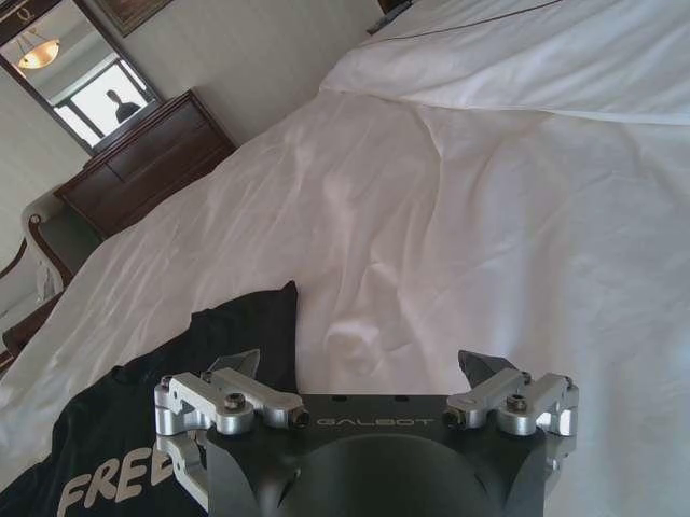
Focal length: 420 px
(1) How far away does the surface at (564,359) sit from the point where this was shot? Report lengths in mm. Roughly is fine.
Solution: 297 millimeters
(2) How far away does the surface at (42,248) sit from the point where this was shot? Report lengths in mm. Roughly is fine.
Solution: 2652 millimeters
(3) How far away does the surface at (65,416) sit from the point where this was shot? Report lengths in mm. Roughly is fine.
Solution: 619 millimeters
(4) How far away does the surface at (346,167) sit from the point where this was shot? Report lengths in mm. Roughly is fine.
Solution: 769 millimeters
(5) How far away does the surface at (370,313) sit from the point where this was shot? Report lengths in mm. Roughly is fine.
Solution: 445 millimeters
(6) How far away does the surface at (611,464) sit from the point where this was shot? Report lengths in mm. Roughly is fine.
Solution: 241 millimeters
